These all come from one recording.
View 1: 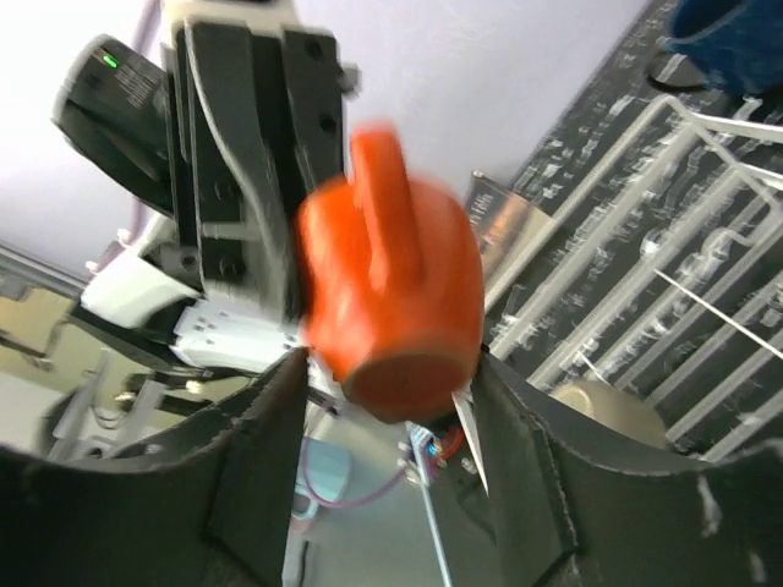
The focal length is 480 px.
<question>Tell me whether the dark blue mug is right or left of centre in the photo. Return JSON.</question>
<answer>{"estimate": "right"}</answer>
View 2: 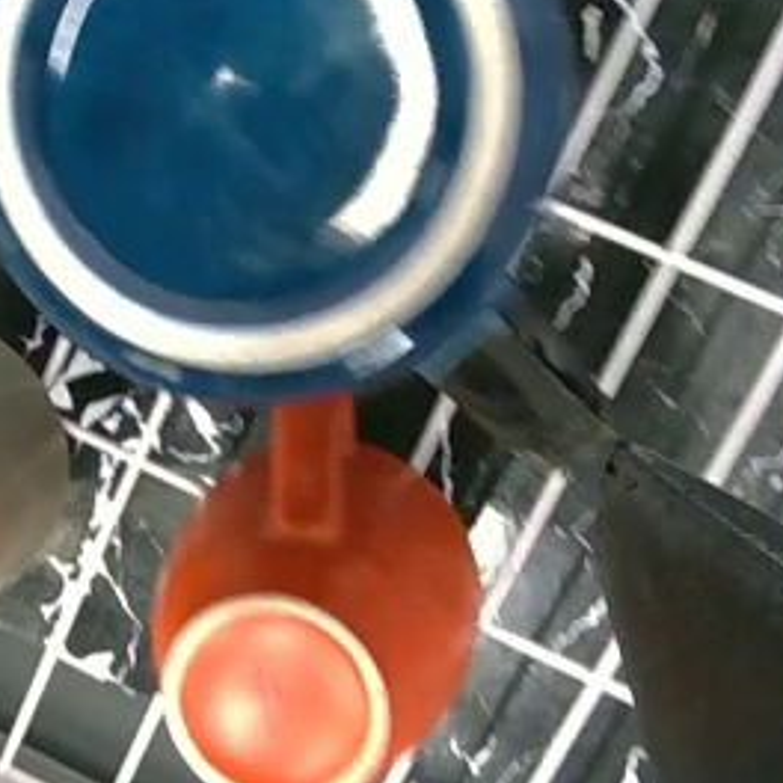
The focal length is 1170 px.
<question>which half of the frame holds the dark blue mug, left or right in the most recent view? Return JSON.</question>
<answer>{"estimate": "left"}</answer>
